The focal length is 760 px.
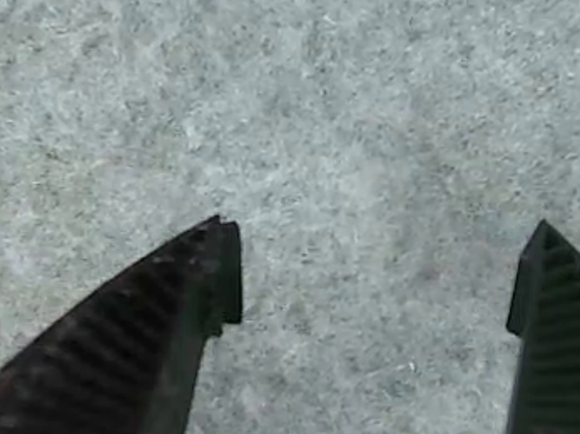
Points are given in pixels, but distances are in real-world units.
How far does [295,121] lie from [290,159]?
0.033 feet

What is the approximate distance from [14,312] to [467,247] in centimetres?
11.9

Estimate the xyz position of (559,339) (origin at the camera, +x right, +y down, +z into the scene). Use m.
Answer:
(0.036, 0.016, 0.104)

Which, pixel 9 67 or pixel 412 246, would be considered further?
pixel 412 246

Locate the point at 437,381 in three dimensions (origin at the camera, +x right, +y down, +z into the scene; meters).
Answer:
(0.040, 0.045, 0.215)

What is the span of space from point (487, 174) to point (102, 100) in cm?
9.6

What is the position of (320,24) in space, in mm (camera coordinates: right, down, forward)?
(7, -45, 173)

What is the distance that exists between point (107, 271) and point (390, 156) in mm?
78

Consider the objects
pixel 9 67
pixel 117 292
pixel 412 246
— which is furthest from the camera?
pixel 412 246

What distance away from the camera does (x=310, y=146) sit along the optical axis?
0.186m

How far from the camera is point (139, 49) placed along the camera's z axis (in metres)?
0.175

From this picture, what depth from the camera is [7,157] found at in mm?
185

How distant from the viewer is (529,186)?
0.630ft

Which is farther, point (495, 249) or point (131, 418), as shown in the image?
point (495, 249)

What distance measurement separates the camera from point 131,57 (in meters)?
0.175

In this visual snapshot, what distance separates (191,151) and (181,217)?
0.060ft

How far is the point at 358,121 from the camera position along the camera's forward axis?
0.602 feet

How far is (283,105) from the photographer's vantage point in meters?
0.181

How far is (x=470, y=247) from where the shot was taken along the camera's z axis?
0.198 meters

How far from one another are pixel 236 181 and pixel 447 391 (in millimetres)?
85

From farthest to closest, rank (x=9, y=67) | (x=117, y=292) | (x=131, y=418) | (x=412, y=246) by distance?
(x=412, y=246) → (x=9, y=67) → (x=117, y=292) → (x=131, y=418)

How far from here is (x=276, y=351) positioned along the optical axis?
0.209 metres

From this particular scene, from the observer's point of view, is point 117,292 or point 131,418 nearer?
point 131,418
